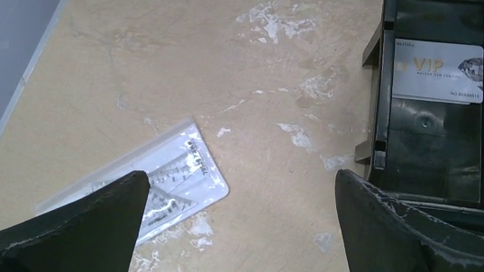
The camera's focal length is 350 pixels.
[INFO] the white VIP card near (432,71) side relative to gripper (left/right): Right.
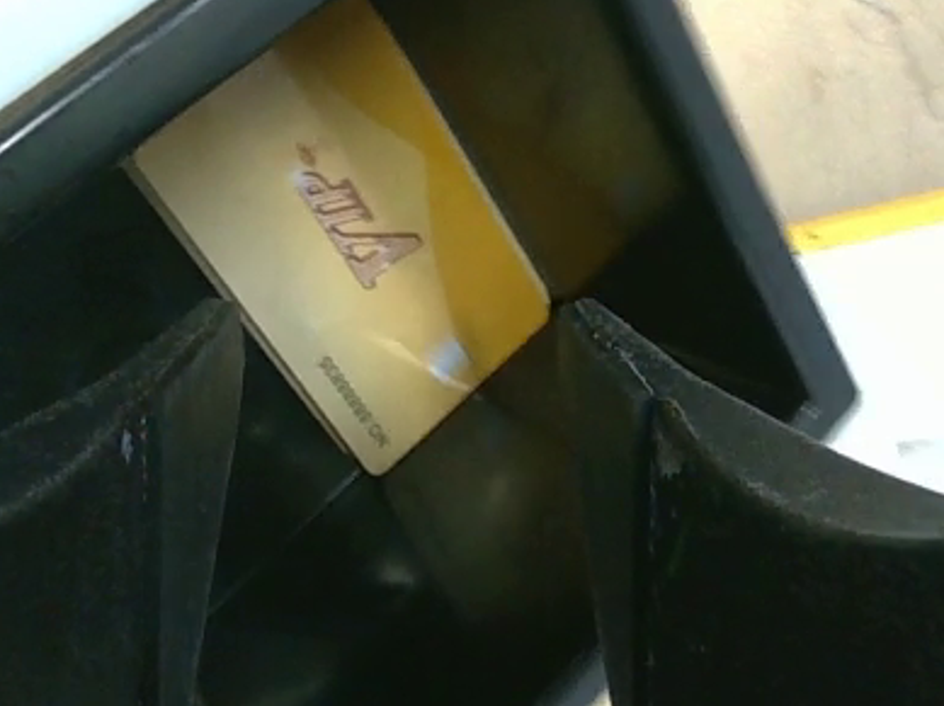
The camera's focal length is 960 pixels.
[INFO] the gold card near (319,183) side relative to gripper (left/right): Left.
